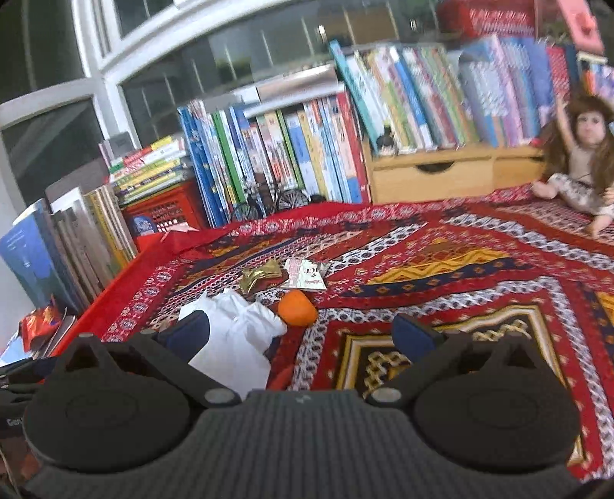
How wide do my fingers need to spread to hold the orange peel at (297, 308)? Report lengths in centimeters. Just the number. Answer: 5.1
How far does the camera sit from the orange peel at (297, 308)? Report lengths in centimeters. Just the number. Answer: 32.6
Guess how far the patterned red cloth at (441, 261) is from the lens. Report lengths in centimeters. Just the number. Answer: 35.2
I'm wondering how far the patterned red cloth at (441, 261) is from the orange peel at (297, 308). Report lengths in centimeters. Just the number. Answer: 19.9
